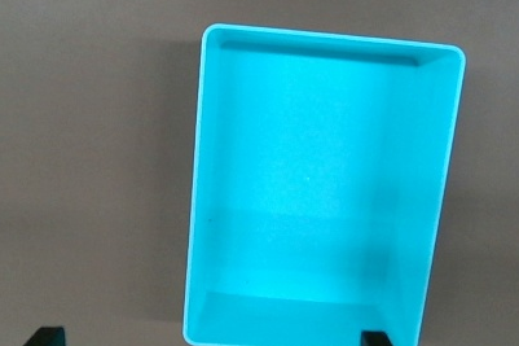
gripper-frame offset to the turquoise bin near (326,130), in cm? No need to be exact.
right: 10 cm, then up: 4 cm, then forward: 41 cm
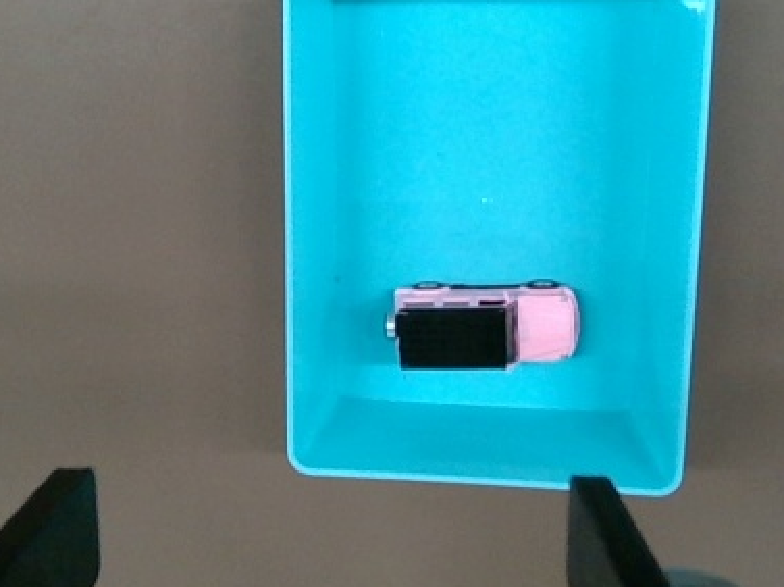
gripper-frame offset to the turquoise bin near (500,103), in cm? No need to be exact.
right: 9 cm, then up: 8 cm, then forward: 40 cm
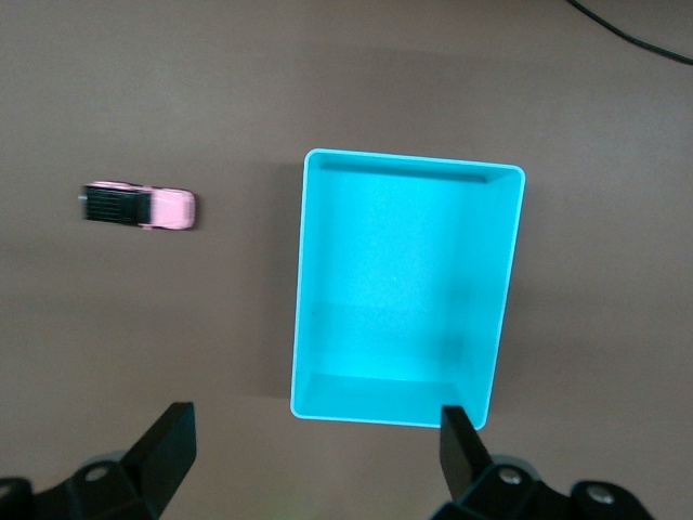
gripper-frame offset to the turquoise bin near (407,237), in cm? No need to be exact.
right: 9 cm, then up: 4 cm, then forward: 41 cm
